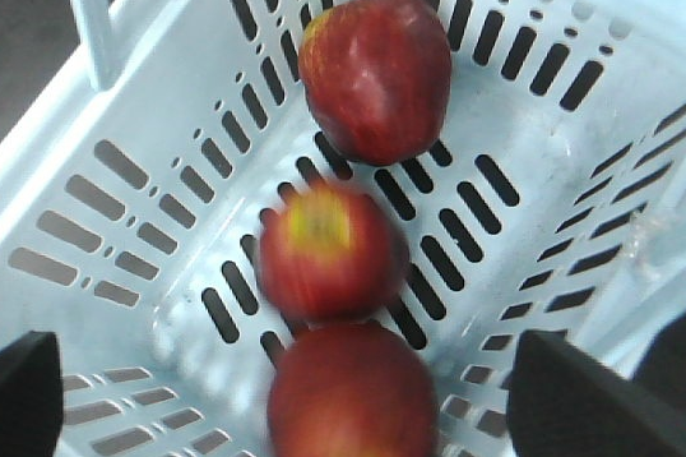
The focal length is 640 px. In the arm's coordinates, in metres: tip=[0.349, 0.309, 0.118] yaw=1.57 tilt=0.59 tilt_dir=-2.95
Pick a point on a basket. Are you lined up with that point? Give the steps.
Basket: at (105, 230)
Spot straight below the gripper: (329, 368)
Error right in the picture ≈ -0.095 m
Error up in the picture ≈ 0.055 m
Picture right, in the arm's axes = (cos(yaw), sin(yaw)) = (cos(1.57), sin(1.57)) = (0.001, 1.000)
Picture up, in the arm's axes = (-sin(yaw), cos(yaw)) = (-1.000, 0.001)
Move = error right * picture right + error up * picture up = -0.095 * (0.001, 1.000) + 0.055 * (-1.000, 0.001) = (-0.055, -0.095) m
Target = tip + move = (0.349, 0.309) + (-0.055, -0.095) = (0.294, 0.214) m
Distance to move = sqrt((-0.055)^2 + (-0.095)^2) = 0.110 m
Lined up (within 0.02 m)? 0.110 >= 0.02, so no
